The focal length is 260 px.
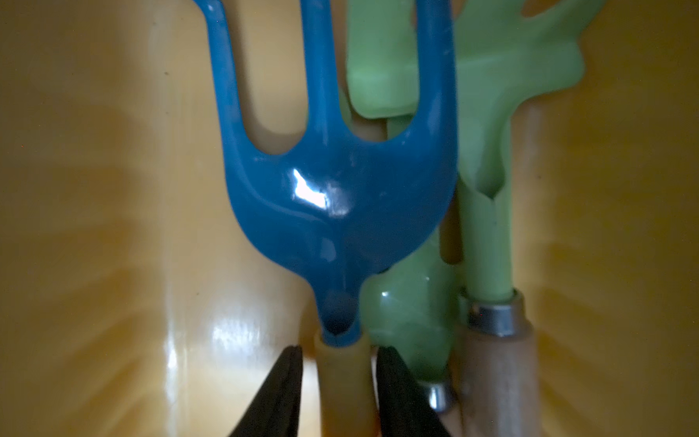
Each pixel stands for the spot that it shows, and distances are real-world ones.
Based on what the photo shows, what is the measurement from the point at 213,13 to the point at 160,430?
144 millimetres

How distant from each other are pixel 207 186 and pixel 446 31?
0.089 m

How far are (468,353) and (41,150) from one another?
12.6 centimetres

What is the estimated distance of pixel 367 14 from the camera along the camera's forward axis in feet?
0.253

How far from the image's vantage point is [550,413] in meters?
0.095

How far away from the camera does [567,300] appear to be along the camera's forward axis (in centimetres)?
9.0

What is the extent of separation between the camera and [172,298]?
98 mm

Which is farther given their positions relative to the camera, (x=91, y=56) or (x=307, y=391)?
(x=307, y=391)

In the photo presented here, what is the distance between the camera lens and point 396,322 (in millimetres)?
97

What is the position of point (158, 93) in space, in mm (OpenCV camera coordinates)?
(-63, -38, 84)

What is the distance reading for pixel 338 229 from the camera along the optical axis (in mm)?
81

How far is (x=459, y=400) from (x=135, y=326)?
0.372ft

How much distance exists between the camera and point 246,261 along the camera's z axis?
0.323ft

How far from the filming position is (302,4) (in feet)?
0.254

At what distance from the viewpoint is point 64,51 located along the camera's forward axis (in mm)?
64

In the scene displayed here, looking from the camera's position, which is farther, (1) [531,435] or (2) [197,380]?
(2) [197,380]

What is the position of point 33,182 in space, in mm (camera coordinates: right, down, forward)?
(-75, -8, 60)

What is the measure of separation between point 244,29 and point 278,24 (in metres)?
0.011

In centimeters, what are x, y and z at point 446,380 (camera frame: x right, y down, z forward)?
(3.2, 5.0, 9.0)

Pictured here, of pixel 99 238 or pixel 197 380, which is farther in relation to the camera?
pixel 197 380

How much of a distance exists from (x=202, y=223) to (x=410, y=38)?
91 millimetres
